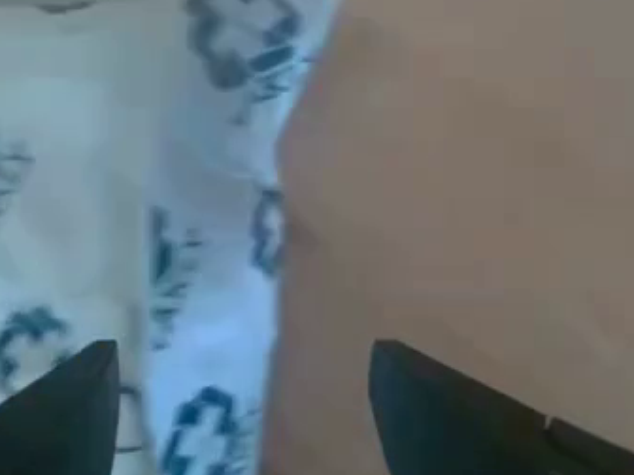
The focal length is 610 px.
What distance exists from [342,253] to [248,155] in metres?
0.046

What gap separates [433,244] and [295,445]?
60 millimetres

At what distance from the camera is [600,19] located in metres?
0.130

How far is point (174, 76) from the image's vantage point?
3.87 inches

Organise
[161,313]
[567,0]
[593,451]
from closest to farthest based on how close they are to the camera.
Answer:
[593,451]
[161,313]
[567,0]

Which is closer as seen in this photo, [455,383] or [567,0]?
[455,383]

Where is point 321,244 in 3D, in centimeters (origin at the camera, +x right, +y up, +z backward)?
(0.0, -0.2, -14.7)

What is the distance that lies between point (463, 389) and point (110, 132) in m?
0.068

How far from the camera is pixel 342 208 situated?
14.5 cm

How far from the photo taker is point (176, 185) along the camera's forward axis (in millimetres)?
102

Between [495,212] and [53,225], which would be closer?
[53,225]

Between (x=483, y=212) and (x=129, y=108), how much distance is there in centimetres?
7.7

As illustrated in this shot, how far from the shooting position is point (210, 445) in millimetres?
113

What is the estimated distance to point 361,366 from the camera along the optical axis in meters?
0.147

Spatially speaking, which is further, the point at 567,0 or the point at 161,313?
the point at 567,0

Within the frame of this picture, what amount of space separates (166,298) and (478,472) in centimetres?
5.4

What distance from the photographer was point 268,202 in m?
0.112

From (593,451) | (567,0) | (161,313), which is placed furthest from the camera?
(567,0)

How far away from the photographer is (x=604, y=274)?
0.133m

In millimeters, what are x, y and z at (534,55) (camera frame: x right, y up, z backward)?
(42, 36, -133)

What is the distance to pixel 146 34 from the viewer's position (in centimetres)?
9.8

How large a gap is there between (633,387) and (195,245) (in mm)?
92

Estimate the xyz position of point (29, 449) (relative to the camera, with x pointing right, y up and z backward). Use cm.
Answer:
(-2.9, -2.2, -5.7)
